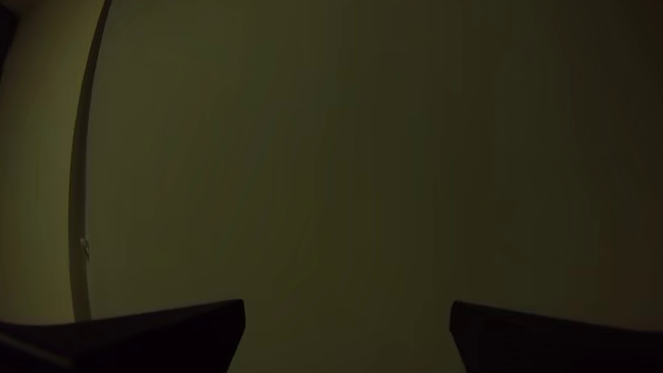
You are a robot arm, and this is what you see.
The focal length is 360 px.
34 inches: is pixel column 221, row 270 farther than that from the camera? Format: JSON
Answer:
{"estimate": false}
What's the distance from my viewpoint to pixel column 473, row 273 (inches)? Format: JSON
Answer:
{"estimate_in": 22.8}
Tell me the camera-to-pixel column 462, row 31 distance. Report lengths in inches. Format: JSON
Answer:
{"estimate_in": 25.2}
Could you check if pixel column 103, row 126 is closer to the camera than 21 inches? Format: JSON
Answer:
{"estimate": false}
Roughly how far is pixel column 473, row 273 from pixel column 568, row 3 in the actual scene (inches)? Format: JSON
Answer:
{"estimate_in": 27.2}
